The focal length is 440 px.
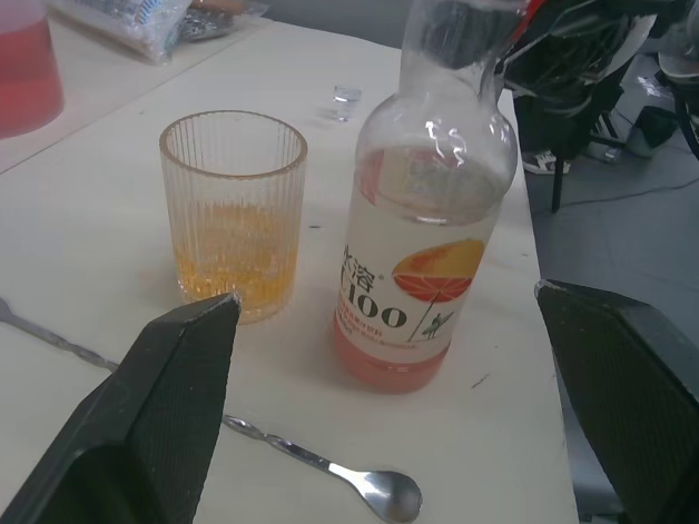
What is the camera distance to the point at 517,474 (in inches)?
7.73

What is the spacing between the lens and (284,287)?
9.80 inches

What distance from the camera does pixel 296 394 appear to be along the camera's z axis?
0.700 feet

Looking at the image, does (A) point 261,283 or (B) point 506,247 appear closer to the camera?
(A) point 261,283

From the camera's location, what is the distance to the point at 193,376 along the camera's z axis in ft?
0.24

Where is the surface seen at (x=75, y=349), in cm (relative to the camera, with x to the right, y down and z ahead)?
(-13.6, 4.4, 21.4)

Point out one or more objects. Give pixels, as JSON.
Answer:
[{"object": "glass", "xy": [234, 211]}]

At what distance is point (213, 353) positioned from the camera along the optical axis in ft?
0.27

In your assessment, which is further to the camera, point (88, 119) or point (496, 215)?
point (88, 119)

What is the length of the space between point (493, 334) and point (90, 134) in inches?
14.25

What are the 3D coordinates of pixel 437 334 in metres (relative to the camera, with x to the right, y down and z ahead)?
(0.041, 0.033, 0.202)

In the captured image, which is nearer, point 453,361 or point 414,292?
point 414,292

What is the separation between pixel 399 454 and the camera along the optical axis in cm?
19.6

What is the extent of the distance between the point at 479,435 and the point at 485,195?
0.12 meters

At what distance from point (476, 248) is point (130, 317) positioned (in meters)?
0.18

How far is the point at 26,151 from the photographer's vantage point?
33.7cm

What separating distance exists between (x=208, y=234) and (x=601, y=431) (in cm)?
17.6

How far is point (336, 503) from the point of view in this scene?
17.7cm
